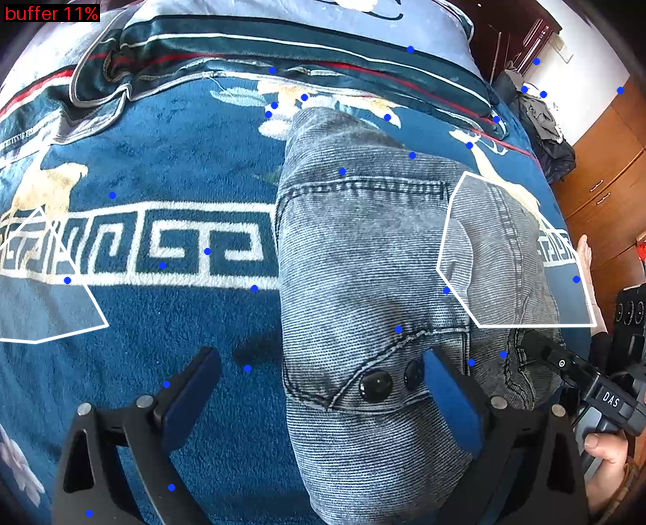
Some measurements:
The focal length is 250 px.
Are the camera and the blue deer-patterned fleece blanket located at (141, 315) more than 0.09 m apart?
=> yep
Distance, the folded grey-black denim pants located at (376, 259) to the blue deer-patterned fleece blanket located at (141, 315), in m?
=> 0.126 m
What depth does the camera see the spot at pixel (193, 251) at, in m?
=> 0.135 m
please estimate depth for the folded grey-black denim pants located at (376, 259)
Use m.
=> 0.097 m
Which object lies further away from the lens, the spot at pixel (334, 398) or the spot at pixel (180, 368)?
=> the spot at pixel (180, 368)
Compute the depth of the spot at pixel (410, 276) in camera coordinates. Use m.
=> 0.096 m
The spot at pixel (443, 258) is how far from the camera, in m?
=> 0.097 m
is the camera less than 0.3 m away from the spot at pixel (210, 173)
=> yep
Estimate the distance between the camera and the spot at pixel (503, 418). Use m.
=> 0.051 m
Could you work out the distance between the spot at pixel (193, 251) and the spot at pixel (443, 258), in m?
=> 0.134 m
